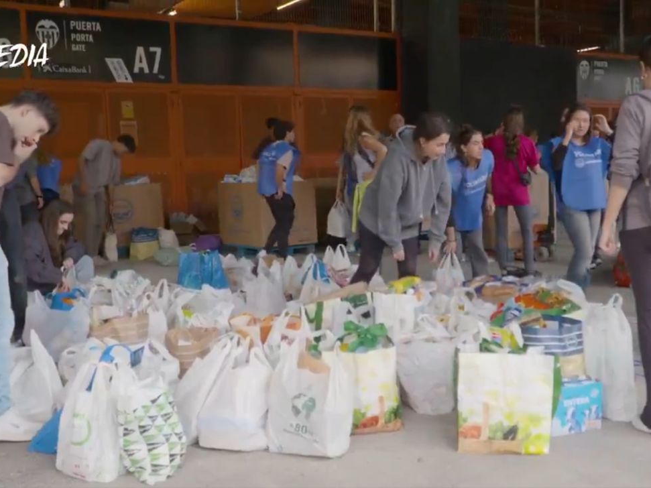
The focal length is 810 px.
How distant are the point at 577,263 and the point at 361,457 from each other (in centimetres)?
281

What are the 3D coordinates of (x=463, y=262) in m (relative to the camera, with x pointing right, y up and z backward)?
(1.27, -0.17, -7.43)

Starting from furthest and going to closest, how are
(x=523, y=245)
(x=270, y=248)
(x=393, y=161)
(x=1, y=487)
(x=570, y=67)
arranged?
(x=570, y=67) > (x=270, y=248) > (x=523, y=245) > (x=393, y=161) > (x=1, y=487)

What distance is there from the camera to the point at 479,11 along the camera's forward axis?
1207 cm

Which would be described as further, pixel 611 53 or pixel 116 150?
pixel 611 53

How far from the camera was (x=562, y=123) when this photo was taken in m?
5.66

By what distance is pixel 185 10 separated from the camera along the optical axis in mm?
10158

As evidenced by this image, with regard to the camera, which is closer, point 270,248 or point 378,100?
point 270,248

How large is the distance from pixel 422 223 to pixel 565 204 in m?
0.92

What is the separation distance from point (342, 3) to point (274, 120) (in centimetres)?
372

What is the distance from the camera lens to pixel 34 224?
14.9 feet

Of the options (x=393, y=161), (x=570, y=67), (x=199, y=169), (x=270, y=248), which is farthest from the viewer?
(x=570, y=67)

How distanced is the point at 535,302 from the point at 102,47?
6647 mm

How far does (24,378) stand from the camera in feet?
10.6

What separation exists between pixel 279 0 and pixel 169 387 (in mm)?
8209

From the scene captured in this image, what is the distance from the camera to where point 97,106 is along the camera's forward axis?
9.01m

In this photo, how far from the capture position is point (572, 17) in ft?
44.8

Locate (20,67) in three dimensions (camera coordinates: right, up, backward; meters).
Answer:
(-3.21, 1.86, -8.44)

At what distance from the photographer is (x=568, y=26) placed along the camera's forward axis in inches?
532

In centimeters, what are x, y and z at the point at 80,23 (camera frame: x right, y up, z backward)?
(-270, 242, -882)

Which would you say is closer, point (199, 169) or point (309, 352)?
point (309, 352)

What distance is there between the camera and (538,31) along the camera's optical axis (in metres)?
13.0

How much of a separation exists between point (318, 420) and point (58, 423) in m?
1.00
